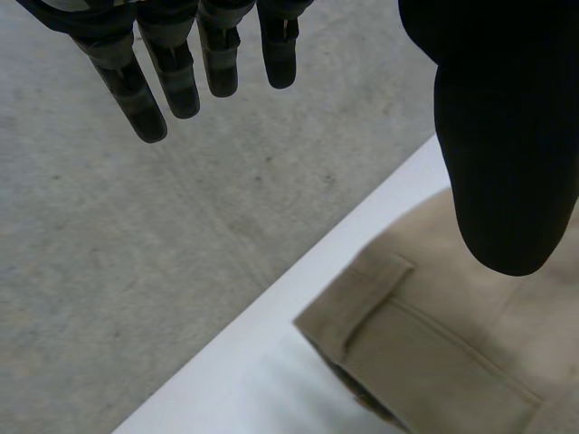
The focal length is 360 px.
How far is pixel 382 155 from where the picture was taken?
70.6cm

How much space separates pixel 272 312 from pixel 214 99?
34.8cm

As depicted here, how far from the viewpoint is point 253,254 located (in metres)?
0.58

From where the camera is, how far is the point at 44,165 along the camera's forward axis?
18.42 inches

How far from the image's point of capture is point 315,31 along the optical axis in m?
0.66

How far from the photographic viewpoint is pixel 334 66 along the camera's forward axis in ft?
2.20

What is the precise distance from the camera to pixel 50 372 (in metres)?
0.46

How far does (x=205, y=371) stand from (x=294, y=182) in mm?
330

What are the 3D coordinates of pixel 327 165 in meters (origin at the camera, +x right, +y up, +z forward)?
(0.067, 0.101, 0.652)

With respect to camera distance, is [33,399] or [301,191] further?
[301,191]

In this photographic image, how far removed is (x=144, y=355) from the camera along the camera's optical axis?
1.661 ft

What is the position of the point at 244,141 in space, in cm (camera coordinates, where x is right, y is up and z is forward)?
(-7.5, 13.0, 58.8)

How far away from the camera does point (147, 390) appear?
50.4cm

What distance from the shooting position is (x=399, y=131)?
0.73m

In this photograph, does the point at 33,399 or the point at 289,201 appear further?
the point at 289,201

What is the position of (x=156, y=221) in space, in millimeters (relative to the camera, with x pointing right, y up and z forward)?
(-197, -3, 524)

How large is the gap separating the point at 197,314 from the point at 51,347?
0.627ft

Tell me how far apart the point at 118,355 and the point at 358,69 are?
0.65 m

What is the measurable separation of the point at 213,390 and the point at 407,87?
0.67 meters

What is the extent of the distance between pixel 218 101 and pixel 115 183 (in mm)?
205
